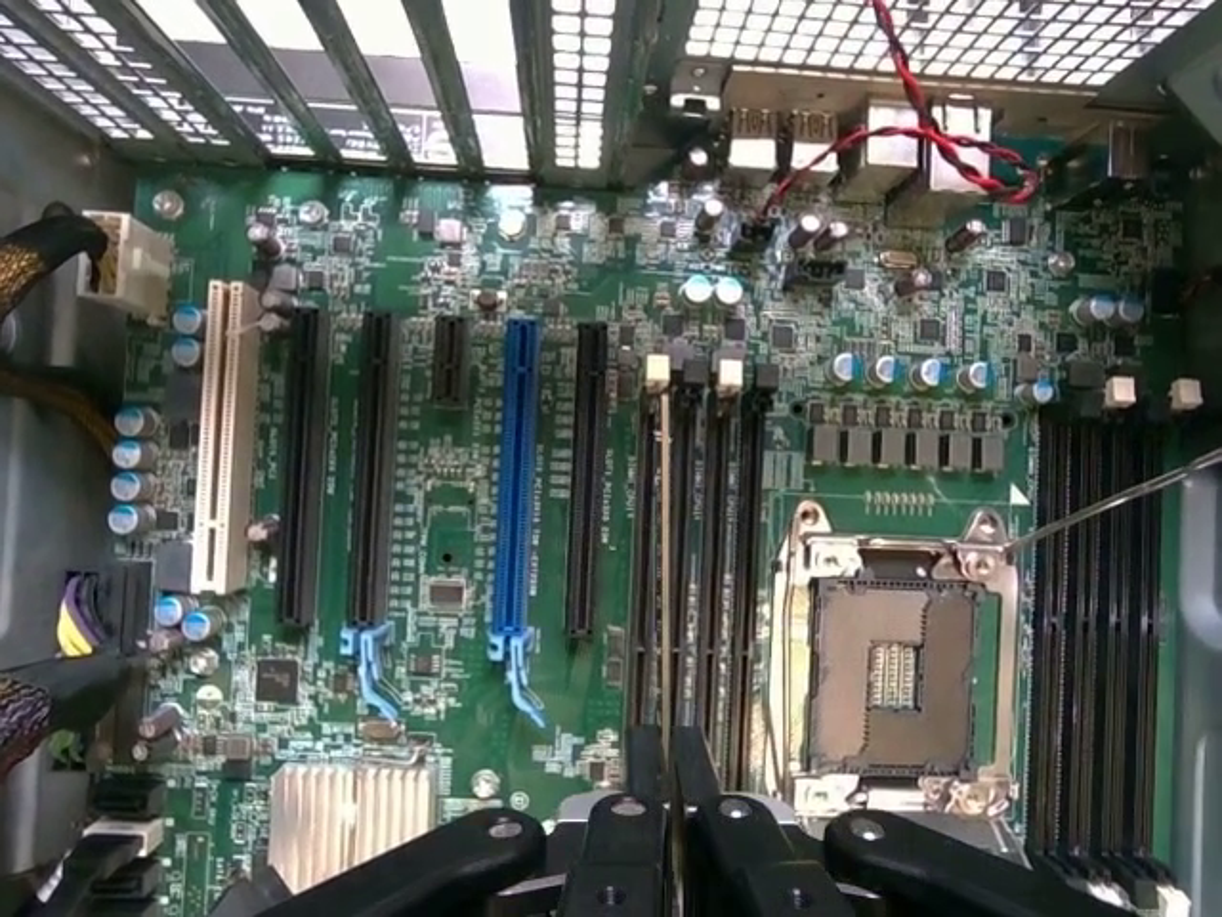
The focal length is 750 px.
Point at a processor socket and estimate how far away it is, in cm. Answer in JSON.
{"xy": [896, 671], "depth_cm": 22.8}
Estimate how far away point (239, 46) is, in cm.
16.1
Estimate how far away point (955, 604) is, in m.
0.229
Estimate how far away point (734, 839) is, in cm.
10.0
